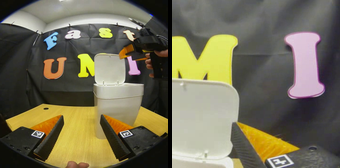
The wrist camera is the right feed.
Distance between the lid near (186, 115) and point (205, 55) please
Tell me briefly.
Close to 41.9 centimeters.
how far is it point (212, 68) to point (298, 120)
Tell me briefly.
I get 46.6 centimeters.
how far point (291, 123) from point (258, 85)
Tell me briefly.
Close to 24.9 centimeters.
